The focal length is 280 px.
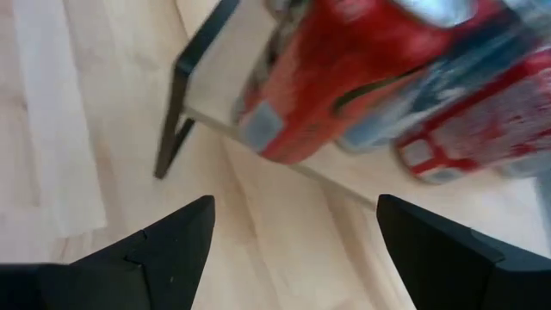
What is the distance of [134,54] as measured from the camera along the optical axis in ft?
1.128

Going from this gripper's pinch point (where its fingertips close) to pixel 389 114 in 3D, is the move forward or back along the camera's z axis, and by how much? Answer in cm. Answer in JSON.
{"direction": "forward", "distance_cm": 7.1}

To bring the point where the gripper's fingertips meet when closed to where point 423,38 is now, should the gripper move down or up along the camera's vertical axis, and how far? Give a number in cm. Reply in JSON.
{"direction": "up", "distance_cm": 5.9}

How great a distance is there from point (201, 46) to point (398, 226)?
0.470 ft

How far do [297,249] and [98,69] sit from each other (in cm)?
31.1

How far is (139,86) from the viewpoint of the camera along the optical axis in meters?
0.331

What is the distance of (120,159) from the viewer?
0.290 m

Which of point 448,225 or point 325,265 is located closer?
point 448,225

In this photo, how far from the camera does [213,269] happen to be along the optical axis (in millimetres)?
286

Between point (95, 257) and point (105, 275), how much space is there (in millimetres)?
16

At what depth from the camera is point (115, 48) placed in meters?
0.336

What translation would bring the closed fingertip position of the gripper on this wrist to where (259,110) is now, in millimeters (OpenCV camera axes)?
(-18, -44, 48)

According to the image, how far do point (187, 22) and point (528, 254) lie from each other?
1.431ft

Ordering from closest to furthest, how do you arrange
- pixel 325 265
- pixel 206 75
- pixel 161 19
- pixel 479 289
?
1. pixel 479 289
2. pixel 206 75
3. pixel 325 265
4. pixel 161 19

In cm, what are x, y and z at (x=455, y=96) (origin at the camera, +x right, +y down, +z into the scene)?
(10.7, -3.6, 16.2)

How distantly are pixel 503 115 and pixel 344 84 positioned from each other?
0.130 m

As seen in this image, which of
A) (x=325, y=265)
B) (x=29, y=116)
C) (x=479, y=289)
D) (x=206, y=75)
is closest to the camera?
(x=479, y=289)

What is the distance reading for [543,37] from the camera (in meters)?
0.127

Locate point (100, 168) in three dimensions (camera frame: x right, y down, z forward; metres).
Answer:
(-0.173, 0.011, 0.279)

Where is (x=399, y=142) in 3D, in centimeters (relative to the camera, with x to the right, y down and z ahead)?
(10.8, -1.2, 23.7)

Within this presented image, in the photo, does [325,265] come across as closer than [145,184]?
No

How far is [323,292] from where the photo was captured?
1.069 ft

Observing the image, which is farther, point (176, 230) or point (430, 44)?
point (430, 44)

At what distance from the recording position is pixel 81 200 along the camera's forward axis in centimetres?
26.1

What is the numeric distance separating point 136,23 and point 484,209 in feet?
1.499

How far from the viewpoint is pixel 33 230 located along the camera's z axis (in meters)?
0.237

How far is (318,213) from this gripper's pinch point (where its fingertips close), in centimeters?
26.8
